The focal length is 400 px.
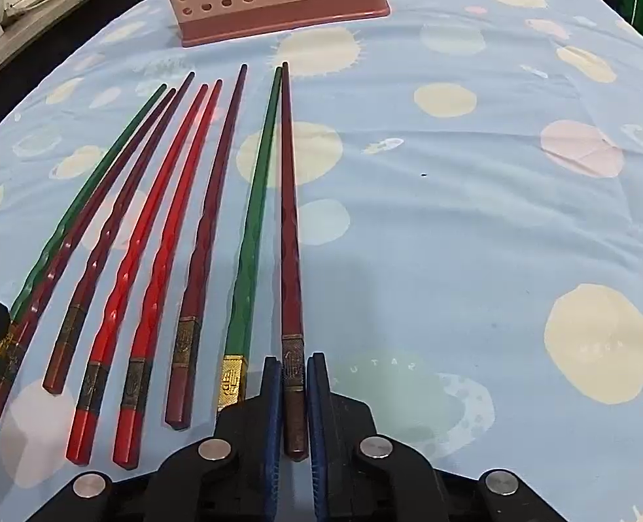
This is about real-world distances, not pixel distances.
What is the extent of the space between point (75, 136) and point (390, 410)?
280mm

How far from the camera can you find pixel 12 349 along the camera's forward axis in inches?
5.78

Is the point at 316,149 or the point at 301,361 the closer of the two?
the point at 301,361

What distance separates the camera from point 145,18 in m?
0.42

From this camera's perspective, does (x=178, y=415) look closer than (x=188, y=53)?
Yes

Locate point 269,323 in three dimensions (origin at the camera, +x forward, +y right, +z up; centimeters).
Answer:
(14.1, -1.8, -2.2)

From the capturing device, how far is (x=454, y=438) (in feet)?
0.36

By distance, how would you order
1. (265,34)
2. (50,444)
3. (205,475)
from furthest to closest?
(265,34)
(50,444)
(205,475)

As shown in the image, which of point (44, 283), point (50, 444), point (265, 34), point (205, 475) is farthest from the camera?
point (265, 34)

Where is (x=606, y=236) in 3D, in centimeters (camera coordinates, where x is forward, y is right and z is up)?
(14.1, 12.1, 1.1)

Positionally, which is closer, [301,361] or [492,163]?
[301,361]

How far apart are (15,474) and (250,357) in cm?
11.5

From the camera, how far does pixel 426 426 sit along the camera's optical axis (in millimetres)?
113

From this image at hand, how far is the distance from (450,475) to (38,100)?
460mm

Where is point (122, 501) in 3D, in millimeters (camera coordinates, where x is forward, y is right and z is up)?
(61, -37, -46)

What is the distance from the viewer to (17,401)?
0.432 feet

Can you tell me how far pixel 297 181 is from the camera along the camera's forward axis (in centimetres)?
18.3

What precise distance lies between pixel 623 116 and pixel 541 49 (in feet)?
0.28

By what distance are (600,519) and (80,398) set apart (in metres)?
0.19

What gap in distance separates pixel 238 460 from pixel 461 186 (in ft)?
0.46

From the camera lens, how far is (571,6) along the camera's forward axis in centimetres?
30.1

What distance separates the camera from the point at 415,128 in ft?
0.64

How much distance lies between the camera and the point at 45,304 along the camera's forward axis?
0.16 meters
